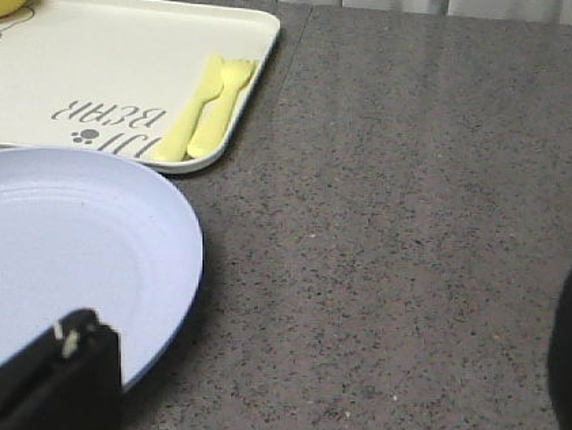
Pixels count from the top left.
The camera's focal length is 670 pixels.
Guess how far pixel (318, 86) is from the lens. ~572 mm
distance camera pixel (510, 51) ~624 mm
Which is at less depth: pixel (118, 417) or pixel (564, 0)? pixel (118, 417)
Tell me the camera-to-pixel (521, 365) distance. ~353 mm
